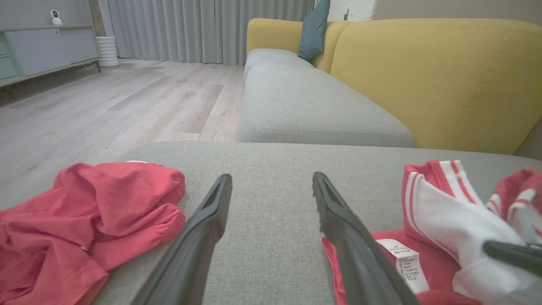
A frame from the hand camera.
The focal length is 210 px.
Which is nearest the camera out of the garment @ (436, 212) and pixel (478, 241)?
Pixel (478, 241)
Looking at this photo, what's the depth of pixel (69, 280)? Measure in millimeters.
Around 149 mm
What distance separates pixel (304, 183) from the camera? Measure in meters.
Around 0.312 m
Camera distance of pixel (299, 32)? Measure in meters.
Around 2.414 m
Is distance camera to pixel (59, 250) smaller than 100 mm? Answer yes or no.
No
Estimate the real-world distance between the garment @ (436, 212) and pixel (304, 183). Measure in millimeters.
Around 169 mm
